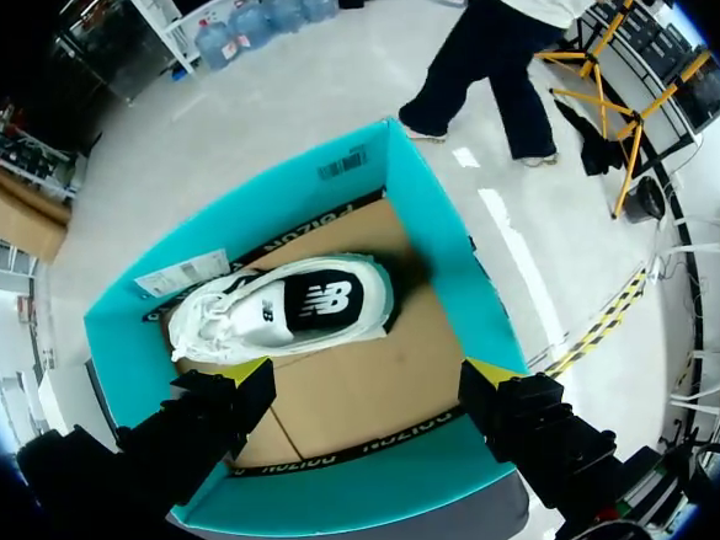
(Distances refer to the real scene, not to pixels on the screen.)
### How distant is the point at (332, 454) from the point at (323, 74)? Reply in plain English.
Around 1773 millimeters.

### distance camera the point at (307, 329)
Reply in plain English.
That's 258 millimeters.

### Find the distance between the point at (213, 199) and the camera. Reply in plain English.
The depth is 1221 millimeters.

### Distance of the point at (323, 74) from the lens? Reply in plain English.
I'd estimate 1273 millimeters.

### What is the direct line distance between the point at (225, 330) and the point at (308, 49)? Reply in plain English.
That's roughly 1973 millimeters.

### What's the camera's distance to the point at (426, 461)? Reply in plain English.
Roughly 192 millimeters from the viewpoint.

### Taking depth into account, what's the distance between the point at (426, 461) and the point at (213, 199)? Reply in plain English.
They're about 1453 millimeters apart.

